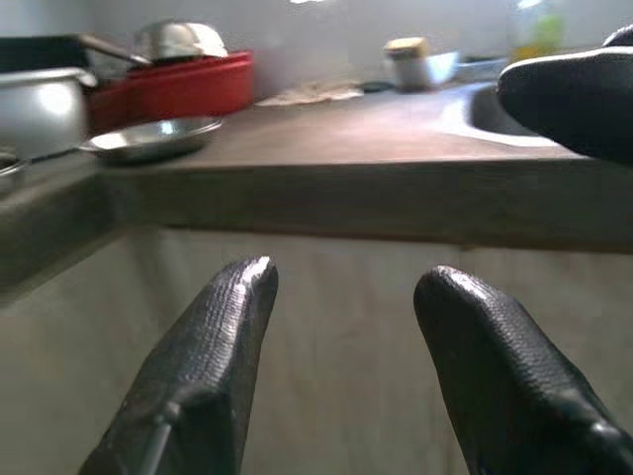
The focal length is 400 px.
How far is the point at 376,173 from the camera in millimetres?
395

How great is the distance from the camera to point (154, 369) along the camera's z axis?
0.061 meters

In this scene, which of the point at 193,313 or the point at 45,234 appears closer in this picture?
the point at 193,313

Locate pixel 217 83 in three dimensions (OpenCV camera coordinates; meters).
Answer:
(-0.203, -0.306, 0.801)

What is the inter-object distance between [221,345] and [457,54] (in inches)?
36.44

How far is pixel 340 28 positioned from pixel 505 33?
13.49 inches

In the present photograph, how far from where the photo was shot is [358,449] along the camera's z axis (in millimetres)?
673

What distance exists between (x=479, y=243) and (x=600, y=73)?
0.297 m

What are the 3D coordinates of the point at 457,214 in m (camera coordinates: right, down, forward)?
(0.133, -0.022, 0.385)

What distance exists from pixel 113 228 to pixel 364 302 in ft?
1.145

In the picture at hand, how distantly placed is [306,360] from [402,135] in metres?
0.353

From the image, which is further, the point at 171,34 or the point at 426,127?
the point at 171,34

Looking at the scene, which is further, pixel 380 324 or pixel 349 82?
pixel 349 82

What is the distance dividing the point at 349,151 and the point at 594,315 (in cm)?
30.6

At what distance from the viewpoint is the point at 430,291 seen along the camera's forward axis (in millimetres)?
98

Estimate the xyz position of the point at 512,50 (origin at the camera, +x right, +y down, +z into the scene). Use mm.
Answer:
(370, -354, 760)

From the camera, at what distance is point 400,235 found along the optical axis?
0.421 m

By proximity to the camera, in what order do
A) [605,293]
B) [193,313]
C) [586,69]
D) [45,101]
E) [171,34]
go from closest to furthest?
[193,313] → [586,69] → [605,293] → [45,101] → [171,34]

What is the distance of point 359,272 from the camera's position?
19.15 inches

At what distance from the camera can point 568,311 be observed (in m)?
0.416

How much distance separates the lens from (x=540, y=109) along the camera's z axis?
0.441ft

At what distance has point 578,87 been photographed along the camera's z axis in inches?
4.82

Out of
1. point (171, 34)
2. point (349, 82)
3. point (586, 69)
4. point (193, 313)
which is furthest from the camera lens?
point (349, 82)
